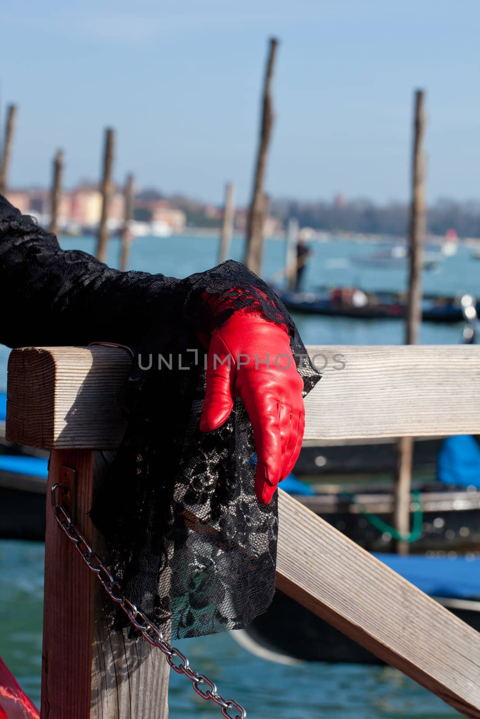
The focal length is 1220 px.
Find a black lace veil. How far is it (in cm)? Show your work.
Location: (191, 474)
Opposite edges: (183, 635), (203, 272)
Span in the image = sqrt((203 - 183)^2 + (635 - 272)^2) = 364 px
Physical span: about 35.5 cm
Depth = focal length * physical span / span in the image = 1220 * 35.5 / 364 = 119.0 cm
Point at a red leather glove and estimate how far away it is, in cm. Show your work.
Location: (257, 393)
Opposite edges: (236, 312), (269, 501)
Span in the image = sqrt((269 - 236)^2 + (501 - 312)^2) = 192 px
Physical span: about 17.6 cm
Depth = focal length * physical span / span in the image = 1220 * 17.6 / 192 = 111.8 cm
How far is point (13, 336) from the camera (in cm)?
137.0
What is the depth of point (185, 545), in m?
1.19
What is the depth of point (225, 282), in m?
1.19
